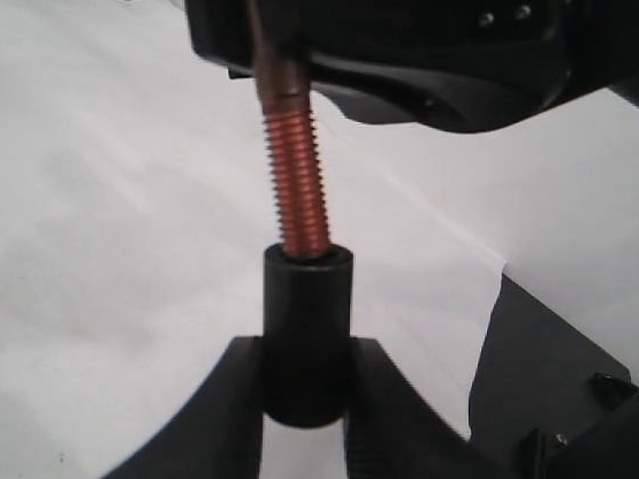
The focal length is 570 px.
The spot at x=40, y=29 lies at roughly 20.2 in from the camera.
Of the pair the spot at x=251, y=319 and the black sleeve located at x=306, y=331, the one farther out is the spot at x=251, y=319.
Comparing the spot at x=332, y=43 and the spot at x=624, y=297, the more distant object is the spot at x=624, y=297.
The z-distance from the camera to the spot at x=105, y=160 is 15.9 in.
Measured point to point, the spot at x=154, y=356 and the spot at x=624, y=297 are 21.1 in apart.
Measured from the camera, the spot at x=196, y=295 is 13.6 in away.
The range from the camera to the spot at x=154, y=356 is 11.6 in.
